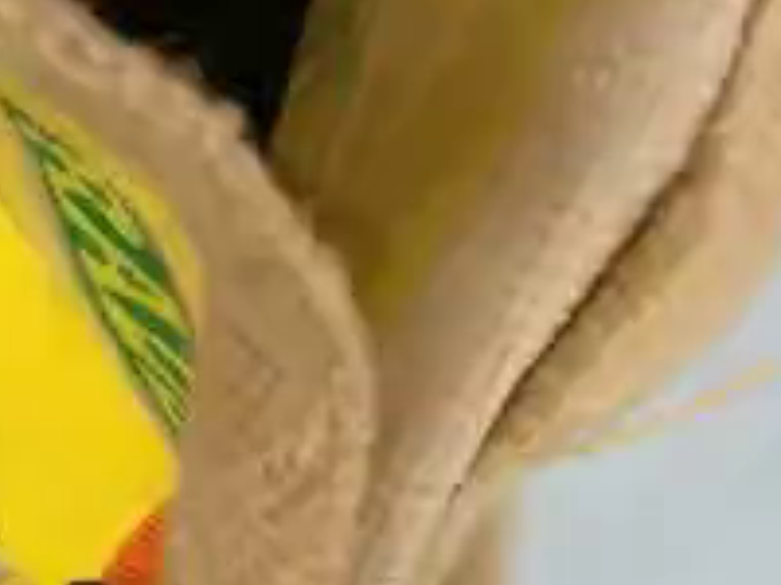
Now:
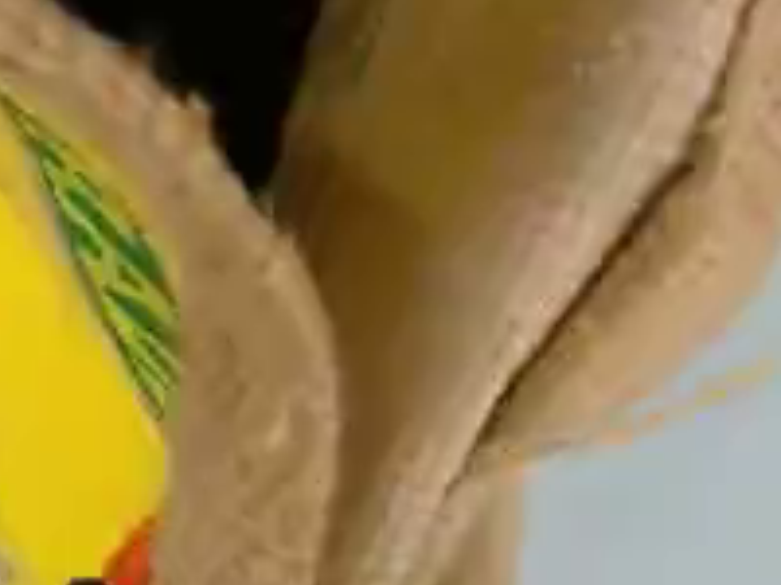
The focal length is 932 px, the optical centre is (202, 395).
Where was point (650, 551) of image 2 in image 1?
out of view
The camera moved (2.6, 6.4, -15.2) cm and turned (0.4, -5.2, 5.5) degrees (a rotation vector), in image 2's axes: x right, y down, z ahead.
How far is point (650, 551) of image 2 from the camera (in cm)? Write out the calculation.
Same point in image 1: out of view, so can't triangulate
Estimated depth ≈ 113.6 cm
